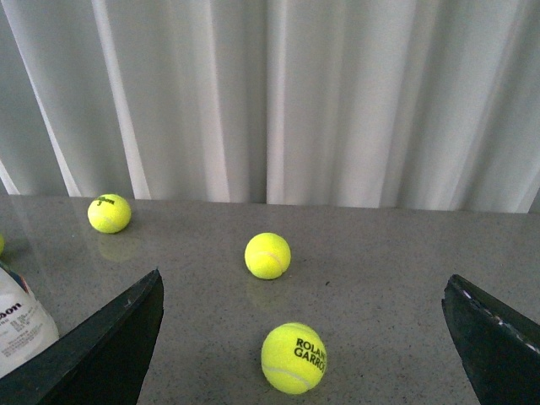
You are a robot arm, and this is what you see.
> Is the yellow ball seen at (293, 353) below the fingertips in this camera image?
Yes
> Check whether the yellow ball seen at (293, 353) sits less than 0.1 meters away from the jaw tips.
No
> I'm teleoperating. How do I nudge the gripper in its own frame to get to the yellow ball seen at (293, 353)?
0.013 meters to the right, 0.208 meters down, 0.128 meters forward
